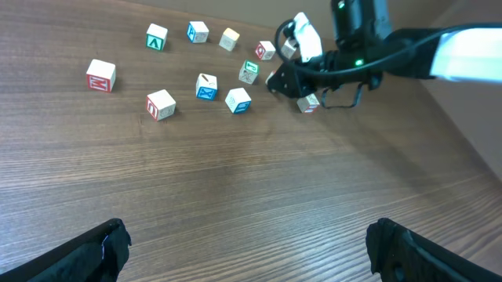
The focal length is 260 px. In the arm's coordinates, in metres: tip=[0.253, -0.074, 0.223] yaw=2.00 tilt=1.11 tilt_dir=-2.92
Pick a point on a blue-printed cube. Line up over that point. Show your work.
Blue-printed cube: pixel (206, 88)
Where the gripper would land: below the picture
Error right in the picture ≈ 0.009 m
Error up in the picture ≈ 0.288 m
Picture right, in the arm's axes = (cos(yaw), sin(yaw)) = (cos(2.00), sin(2.00)) = (-0.416, 0.909)
Picture up, in the arm's axes = (-sin(yaw), cos(yaw)) = (-0.909, -0.416)
Move = error right * picture right + error up * picture up = 0.009 * (-0.416, 0.909) + 0.288 * (-0.909, -0.416) = (-0.266, -0.112) m
New position = tip + move = (0.253, -0.074) + (-0.266, -0.112) = (-0.013, -0.186) m
Length of the move = sqrt((-0.266)^2 + (-0.112)^2) = 0.289 m
Lined up to begin with (within 0.02 m)? 0.289 >= 0.02, so no
